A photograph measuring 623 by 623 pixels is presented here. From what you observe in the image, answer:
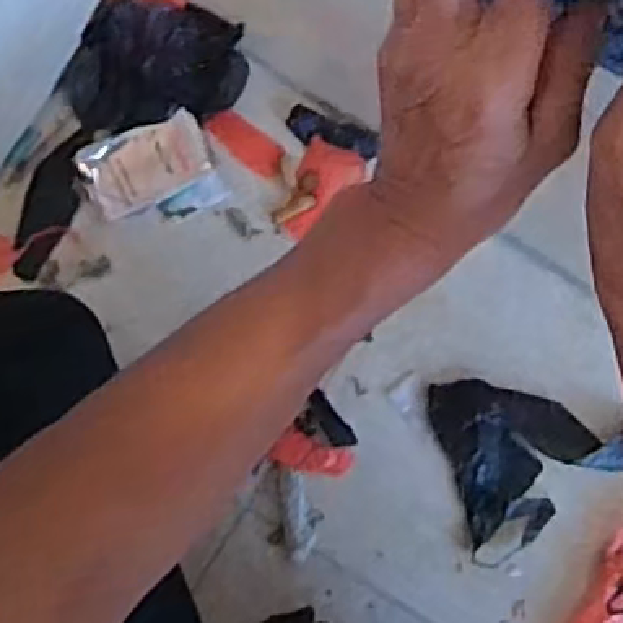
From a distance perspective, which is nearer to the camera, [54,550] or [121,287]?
[54,550]

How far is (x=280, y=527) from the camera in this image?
768 mm

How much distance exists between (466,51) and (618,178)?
72mm

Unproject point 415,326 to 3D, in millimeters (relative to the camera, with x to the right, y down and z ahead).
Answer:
(83, 12, 793)

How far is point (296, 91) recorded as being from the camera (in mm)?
809

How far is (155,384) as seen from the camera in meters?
0.36

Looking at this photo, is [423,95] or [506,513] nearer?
[423,95]

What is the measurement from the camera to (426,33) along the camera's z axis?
14.61 inches

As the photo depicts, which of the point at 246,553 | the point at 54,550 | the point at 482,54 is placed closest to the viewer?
the point at 54,550

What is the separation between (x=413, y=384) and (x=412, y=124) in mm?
430

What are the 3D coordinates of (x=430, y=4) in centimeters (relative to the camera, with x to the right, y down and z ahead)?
(4.3, -11.2, 36.7)

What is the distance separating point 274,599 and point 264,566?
0.03 meters

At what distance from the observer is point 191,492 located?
1.190 feet

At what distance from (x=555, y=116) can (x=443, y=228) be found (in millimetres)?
61

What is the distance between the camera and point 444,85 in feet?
1.22

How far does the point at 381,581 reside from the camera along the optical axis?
2.562 feet

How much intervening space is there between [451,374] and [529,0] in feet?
1.52

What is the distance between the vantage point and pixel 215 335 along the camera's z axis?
1.236ft

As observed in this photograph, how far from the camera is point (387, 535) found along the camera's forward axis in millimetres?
785

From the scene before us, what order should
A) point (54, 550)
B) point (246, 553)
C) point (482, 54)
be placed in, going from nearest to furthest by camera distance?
point (54, 550)
point (482, 54)
point (246, 553)

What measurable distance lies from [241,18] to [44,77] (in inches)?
6.15

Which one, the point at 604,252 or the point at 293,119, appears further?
the point at 293,119

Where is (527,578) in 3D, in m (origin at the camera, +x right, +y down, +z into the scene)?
(0.173, 0.213, 0.790)
